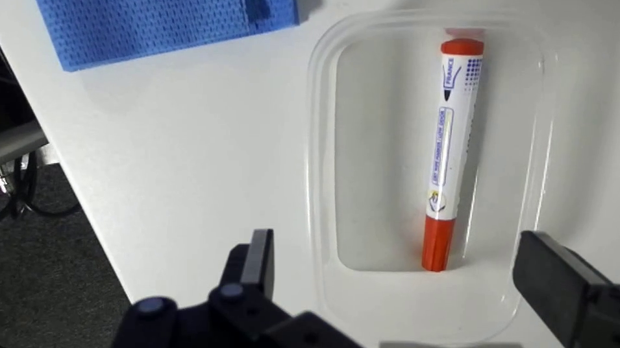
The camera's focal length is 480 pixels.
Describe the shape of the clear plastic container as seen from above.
Rectangle with rounded corners
What's the camera depth reading for the point at column 161, row 40?
10.0 inches from the camera.
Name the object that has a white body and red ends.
A marker pen
Can you tell if the worktop at column 202, row 159 is more than 19 inches away from the camera? True or false?
false
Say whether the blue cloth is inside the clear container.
No
